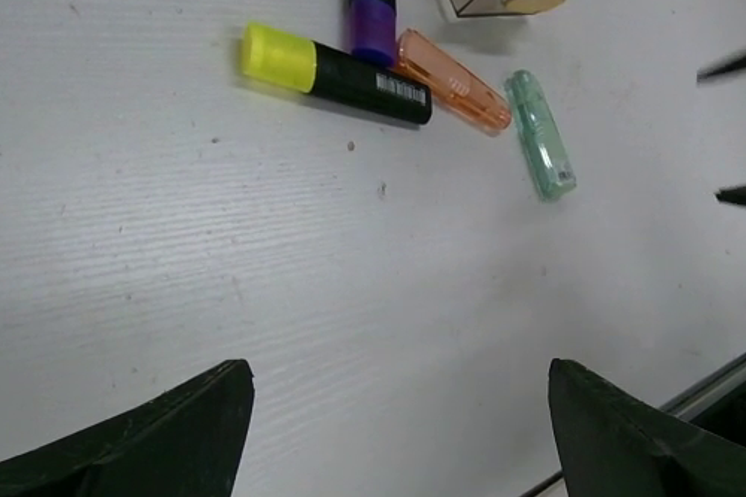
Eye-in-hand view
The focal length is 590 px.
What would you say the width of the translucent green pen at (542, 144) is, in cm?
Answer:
2.5 centimeters
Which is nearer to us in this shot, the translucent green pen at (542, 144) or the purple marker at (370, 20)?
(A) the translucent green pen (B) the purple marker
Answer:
(B)
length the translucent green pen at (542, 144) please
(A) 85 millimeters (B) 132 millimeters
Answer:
(A)
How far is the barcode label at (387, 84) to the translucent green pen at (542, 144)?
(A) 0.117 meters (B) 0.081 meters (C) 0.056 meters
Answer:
(A)
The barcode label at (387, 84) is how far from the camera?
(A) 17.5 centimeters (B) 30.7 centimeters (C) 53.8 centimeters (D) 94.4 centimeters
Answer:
(B)
